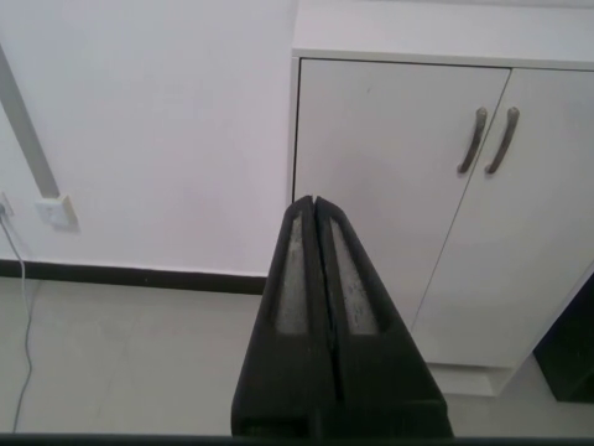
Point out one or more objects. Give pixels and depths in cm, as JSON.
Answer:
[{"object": "cabinet", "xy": [406, 185], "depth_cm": 51.3}]

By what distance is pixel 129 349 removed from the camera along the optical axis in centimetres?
89.1

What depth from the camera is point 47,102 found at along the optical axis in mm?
713

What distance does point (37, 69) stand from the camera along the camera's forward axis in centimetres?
67.6

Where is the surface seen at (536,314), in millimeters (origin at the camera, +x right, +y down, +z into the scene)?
(385, 147, 665)

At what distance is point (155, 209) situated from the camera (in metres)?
0.868

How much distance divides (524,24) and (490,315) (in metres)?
0.432

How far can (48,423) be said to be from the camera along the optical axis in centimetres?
76.4

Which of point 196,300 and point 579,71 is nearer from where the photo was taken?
point 579,71

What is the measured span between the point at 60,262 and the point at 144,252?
226 mm

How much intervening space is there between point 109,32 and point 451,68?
0.526m

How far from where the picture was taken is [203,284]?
3.309 feet

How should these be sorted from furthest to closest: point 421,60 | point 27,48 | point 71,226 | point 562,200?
point 71,226
point 27,48
point 562,200
point 421,60

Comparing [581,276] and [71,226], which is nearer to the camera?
[581,276]

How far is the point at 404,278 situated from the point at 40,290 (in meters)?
0.888

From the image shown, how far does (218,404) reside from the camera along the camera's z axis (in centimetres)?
81.5

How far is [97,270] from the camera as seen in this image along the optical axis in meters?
0.985

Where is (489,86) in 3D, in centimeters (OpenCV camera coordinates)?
(20.0, -14.2, 43.2)
